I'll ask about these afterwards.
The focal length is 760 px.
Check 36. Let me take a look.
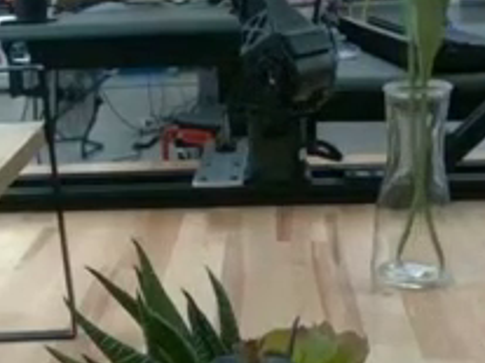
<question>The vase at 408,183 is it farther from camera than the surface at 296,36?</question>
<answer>no</answer>
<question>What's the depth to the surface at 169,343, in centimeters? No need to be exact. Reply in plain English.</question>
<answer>Seen from the camera, the surface at 169,343 lies at a depth of 30 centimeters.</answer>
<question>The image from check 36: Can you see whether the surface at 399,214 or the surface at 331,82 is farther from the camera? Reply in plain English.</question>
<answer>Depth comparison of the surface at 399,214 and the surface at 331,82: the farther is the surface at 331,82.</answer>
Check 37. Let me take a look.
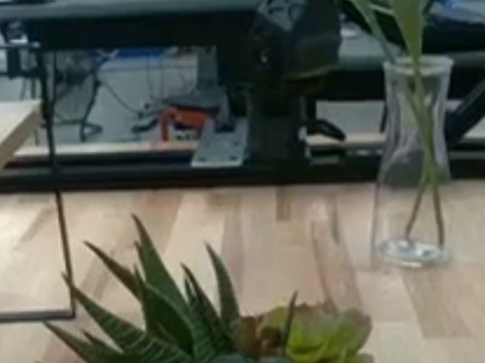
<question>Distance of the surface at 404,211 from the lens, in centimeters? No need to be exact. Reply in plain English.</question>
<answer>In this image, the depth of the surface at 404,211 is roughly 58 centimeters.</answer>
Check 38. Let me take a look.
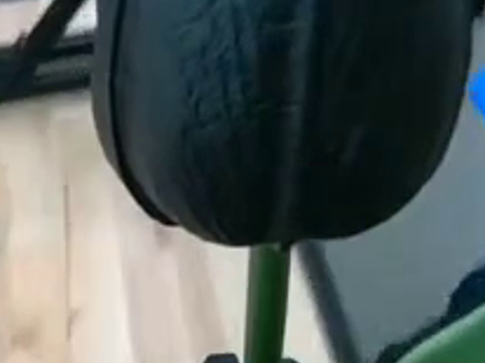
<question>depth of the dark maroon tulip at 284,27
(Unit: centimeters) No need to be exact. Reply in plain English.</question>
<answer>The dark maroon tulip at 284,27 sits 8 centimeters from the camera.</answer>
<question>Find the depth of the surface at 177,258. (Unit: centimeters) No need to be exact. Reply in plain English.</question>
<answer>The estimated depth of the surface at 177,258 from the camera is 64 centimeters.</answer>
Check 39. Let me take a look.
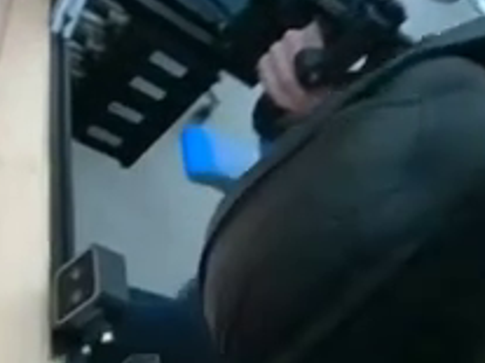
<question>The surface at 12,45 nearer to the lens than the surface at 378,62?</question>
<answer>yes</answer>
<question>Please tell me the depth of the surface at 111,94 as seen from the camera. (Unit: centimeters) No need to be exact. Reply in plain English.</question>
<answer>The camera sees the surface at 111,94 at a depth of 97 centimeters.</answer>
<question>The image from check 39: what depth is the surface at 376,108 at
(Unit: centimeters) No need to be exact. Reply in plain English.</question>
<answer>The scene depth at the surface at 376,108 is 9 centimeters.</answer>
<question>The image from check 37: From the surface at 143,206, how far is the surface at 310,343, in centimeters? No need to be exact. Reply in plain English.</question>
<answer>The 3D distance between the surface at 143,206 and the surface at 310,343 comes to 45 centimeters.</answer>
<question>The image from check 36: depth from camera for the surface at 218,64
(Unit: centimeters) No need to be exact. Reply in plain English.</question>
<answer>Measured from the camera, the surface at 218,64 is 70 centimeters away.</answer>
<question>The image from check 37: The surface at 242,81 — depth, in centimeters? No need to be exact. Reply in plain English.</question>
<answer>The surface at 242,81 lies at roughly 77 centimeters from the camera.</answer>
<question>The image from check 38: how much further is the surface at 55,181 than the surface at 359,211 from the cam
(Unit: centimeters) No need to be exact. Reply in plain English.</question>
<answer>The depth of the surface at 55,181 exceeds that of the surface at 359,211 by 62 centimeters.</answer>
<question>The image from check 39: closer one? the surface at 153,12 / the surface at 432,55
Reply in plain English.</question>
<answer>Out of the surface at 153,12 and the surface at 432,55, closest to the camera is the surface at 432,55.</answer>
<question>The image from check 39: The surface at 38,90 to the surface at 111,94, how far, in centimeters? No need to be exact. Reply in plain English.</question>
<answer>From the surface at 38,90 to the surface at 111,94 it is 31 centimeters.</answer>
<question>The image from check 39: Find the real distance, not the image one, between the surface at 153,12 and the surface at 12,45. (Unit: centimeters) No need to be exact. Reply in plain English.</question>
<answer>Taking depth into account, the surface at 153,12 and the surface at 12,45 are 25 centimeters apart.</answer>
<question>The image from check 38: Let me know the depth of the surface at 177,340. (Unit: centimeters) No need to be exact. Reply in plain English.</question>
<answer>Seen from the camera, the surface at 177,340 lies at a depth of 58 centimeters.</answer>
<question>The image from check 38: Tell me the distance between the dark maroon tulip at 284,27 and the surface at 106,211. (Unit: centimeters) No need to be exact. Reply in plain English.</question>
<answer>As the crow flies, the dark maroon tulip at 284,27 to the surface at 106,211 is 61 centimeters.</answer>
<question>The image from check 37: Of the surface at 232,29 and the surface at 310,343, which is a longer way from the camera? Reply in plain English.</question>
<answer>Of the surface at 232,29 and the surface at 310,343, the more remote from the camera is the surface at 232,29.</answer>
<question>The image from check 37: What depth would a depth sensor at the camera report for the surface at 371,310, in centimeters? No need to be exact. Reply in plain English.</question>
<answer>The surface at 371,310 lies at roughly 52 centimeters from the camera.</answer>
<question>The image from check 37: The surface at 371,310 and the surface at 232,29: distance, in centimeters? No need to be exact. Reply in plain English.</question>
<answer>As the crow flies, the surface at 371,310 to the surface at 232,29 is 37 centimeters.</answer>
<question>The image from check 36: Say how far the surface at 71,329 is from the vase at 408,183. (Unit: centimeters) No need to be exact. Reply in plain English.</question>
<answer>Measured in 3D, the distance from the surface at 71,329 to the vase at 408,183 is 27 centimeters.</answer>
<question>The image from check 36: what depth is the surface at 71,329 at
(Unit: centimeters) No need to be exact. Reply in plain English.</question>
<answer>The scene depth at the surface at 71,329 is 55 centimeters.</answer>
